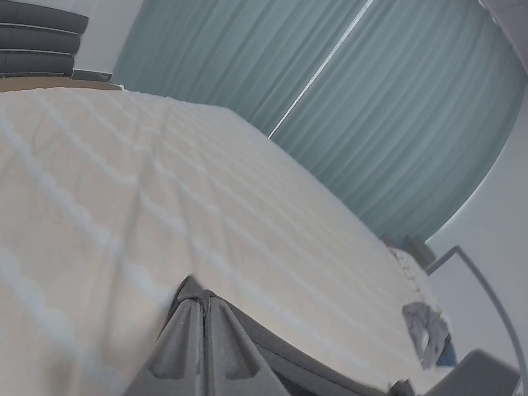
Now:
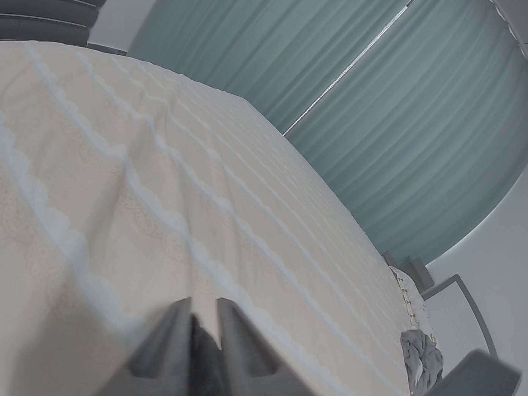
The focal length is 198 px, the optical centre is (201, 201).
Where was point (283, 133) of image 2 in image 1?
[269, 135]
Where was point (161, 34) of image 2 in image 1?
[142, 53]
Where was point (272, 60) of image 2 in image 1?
[250, 67]
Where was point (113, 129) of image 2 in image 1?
[123, 162]
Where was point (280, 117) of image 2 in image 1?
[265, 119]
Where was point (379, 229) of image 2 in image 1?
[374, 214]
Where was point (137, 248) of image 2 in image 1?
[156, 245]
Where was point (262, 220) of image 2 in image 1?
[247, 218]
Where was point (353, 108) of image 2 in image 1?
[332, 103]
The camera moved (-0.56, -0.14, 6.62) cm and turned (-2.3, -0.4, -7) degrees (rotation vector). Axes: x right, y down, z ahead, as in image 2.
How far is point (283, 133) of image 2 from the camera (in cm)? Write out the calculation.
In image 1: (269, 135)
Lens distortion: too large to triangulate
Depth by eye ≈ 130.8 cm
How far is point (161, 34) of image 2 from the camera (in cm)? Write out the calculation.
In image 1: (142, 53)
Lens distortion: too large to triangulate
Depth by eye ≈ 139.2 cm
